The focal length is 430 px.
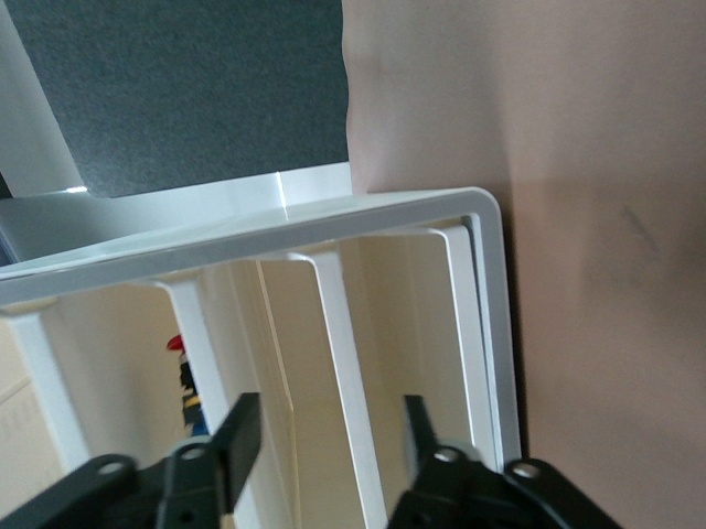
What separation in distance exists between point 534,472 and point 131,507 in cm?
9.9

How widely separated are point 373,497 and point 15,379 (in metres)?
0.225

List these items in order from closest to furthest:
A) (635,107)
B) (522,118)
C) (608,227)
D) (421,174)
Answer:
(635,107) → (608,227) → (522,118) → (421,174)

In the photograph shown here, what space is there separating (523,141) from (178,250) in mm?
158

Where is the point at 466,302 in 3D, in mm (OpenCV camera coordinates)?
(57, 17, 221)

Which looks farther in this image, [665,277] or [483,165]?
[483,165]

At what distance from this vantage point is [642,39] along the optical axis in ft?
0.393

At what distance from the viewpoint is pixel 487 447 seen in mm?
237

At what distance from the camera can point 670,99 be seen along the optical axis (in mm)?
115

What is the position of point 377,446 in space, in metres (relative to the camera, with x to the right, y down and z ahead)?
(0.013, 0.105, 0.252)

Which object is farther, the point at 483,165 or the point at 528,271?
the point at 483,165

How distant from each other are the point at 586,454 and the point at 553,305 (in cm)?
6.5

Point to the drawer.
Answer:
(399, 321)

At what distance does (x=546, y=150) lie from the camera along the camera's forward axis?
0.561 ft

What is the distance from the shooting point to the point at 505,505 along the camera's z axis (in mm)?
103

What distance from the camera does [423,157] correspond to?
31.7 cm

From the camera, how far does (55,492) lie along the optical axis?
0.319ft

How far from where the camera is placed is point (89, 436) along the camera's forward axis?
0.654 feet
